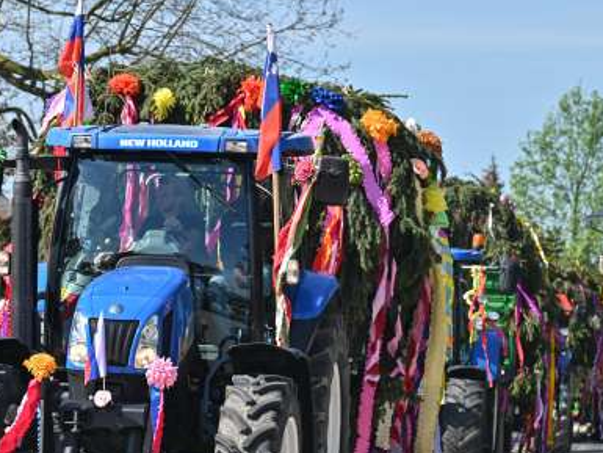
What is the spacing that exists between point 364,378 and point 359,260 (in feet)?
3.22

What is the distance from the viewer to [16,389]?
11.9 m

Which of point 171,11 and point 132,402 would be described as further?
point 171,11

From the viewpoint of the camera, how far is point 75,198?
13.1 m

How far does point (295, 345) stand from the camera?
13.3m

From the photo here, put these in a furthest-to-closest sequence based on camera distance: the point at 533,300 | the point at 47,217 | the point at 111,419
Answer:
the point at 533,300
the point at 47,217
the point at 111,419

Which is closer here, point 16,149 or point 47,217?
point 16,149

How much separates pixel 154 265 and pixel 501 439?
13.4m

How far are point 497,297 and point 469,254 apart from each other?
118cm

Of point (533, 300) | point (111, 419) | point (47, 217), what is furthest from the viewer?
point (533, 300)

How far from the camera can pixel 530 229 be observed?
97.3ft

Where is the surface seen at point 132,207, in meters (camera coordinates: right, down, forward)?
(-1.12, -0.12, 13.00)

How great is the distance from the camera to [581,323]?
1424 inches

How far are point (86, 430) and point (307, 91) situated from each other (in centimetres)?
515

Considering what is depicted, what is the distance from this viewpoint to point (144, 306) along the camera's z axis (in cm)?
1202

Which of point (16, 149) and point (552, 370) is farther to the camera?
point (552, 370)

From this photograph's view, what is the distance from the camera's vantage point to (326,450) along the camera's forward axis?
1332 cm

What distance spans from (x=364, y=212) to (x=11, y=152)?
3941 millimetres

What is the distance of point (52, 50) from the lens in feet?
92.6

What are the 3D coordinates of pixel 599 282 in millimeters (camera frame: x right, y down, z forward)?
(6158, 1167, 40708)

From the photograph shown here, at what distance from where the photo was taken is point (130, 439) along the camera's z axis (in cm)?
1189

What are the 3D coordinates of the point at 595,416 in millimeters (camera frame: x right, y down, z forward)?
(5976, 3847, 39891)

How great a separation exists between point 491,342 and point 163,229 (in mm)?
12887
